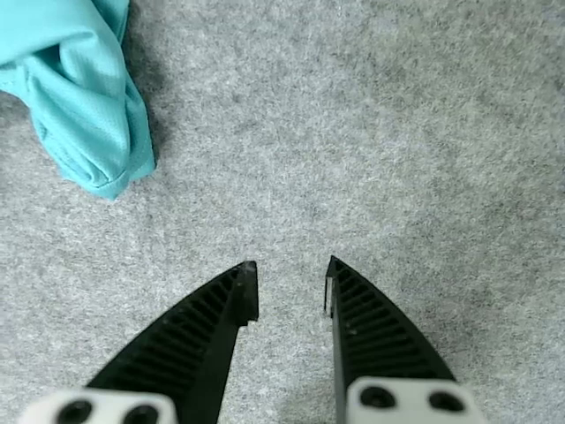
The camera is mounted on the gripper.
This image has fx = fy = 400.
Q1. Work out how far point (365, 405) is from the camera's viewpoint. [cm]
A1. I'd say 7.3 cm.

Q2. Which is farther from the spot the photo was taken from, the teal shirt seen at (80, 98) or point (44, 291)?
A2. I'd go with point (44, 291).

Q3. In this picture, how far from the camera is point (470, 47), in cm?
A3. Depth: 18.4 cm.

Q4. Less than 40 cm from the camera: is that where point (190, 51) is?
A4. yes

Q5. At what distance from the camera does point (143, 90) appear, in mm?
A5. About 191 mm from the camera.

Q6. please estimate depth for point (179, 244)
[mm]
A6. 225 mm from the camera.

